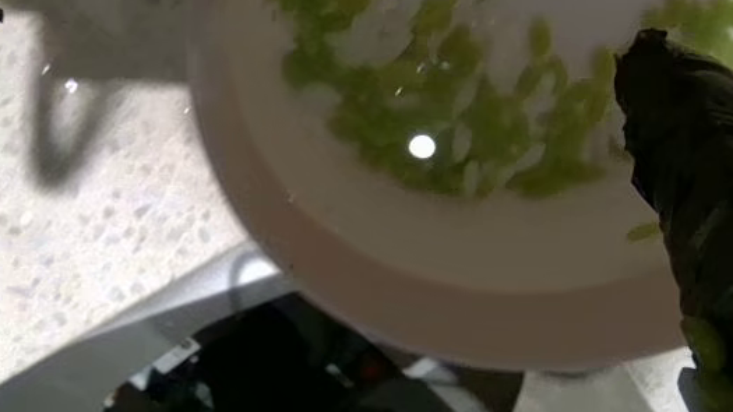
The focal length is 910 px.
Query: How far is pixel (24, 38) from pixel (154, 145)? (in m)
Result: Close to 0.034 m.
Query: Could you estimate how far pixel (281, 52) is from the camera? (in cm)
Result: I'd estimate 16.9 cm.
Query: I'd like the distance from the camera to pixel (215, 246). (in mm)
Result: The depth is 198 mm.
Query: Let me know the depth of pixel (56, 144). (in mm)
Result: About 179 mm.
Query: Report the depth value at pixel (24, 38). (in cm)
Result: About 16.7 cm.
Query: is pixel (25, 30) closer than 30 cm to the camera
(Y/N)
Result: Y
